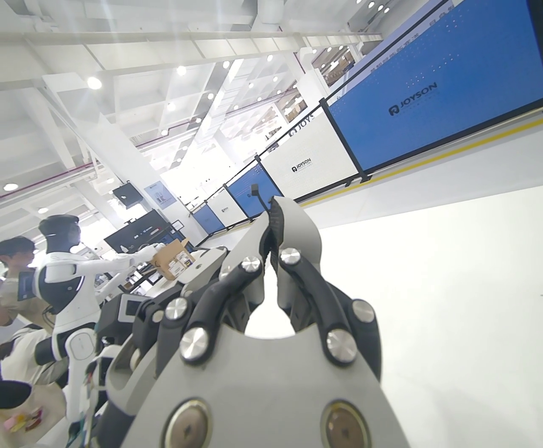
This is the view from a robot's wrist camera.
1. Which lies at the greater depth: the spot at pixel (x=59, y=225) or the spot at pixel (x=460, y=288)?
the spot at pixel (x=59, y=225)
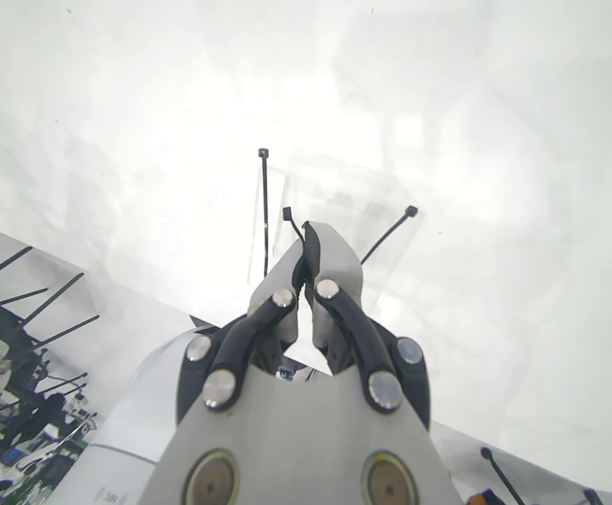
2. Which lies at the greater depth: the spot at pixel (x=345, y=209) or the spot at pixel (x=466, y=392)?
the spot at pixel (x=466, y=392)
